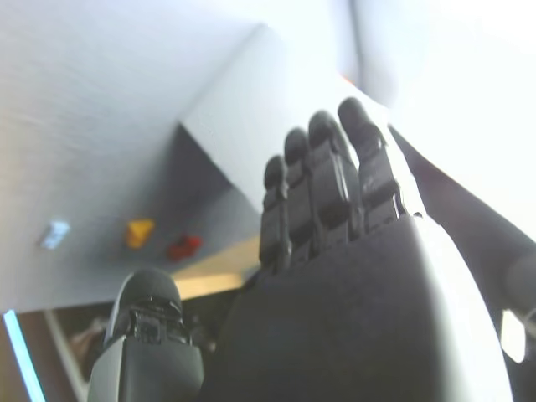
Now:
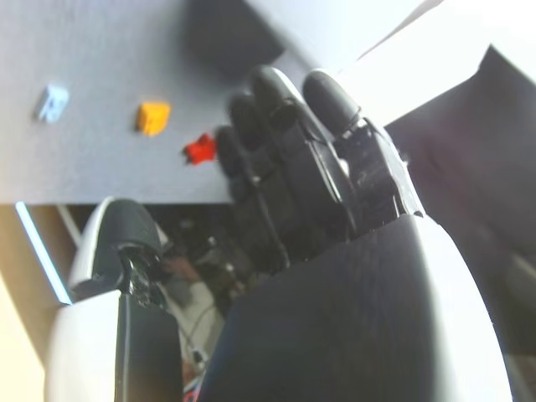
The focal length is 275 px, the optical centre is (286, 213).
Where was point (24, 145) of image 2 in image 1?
[27, 267]
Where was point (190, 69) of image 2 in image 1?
[171, 193]
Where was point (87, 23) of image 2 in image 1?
[88, 179]
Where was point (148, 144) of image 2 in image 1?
[134, 253]
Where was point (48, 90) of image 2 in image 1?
[51, 225]
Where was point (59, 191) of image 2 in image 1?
[51, 299]
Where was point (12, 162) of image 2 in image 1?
[14, 281]
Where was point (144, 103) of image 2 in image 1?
[131, 222]
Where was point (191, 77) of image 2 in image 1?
[172, 198]
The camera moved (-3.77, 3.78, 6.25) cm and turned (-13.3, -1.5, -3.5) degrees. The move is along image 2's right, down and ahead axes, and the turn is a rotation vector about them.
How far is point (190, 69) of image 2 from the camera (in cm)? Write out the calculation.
Match in image 1: (171, 193)
Lens distortion: small
Corrected for the turn = (171, 193) rotated by (13.3, 1.5, 3.5) degrees = (178, 120)
Disparity in y = 120 − 69 = 51 px
Pixels from centre = 120 − 213 = -93 px
Depth = (focal length × move down − pixels from centre × move ahead) ÷ disparity = (275 × 3.78 − (-93) × 6.25) ÷ 51 = (1039.5 − (-581.25)) ÷ 51 = 1620.75 ÷ 51 = 31.8 cm
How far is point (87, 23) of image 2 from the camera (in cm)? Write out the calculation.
Match in image 1: (88, 179)
Lens distortion: small
Corrected for the turn = (88, 179) rotated by (13.3, 1.5, 3.5) degrees = (91, 100)
Disparity in y = 100 − 23 = 77 px
Pixels from centre = 100 − 213 = -113 px
Depth = (focal length × move down − pixels from centre × move ahead) ÷ disparity = (275 × 3.78 − (-113) × 6.25) ÷ 77 = (1039.5 − (-706.25)) ÷ 77 = 1745.75 ÷ 77 = 22.7 cm
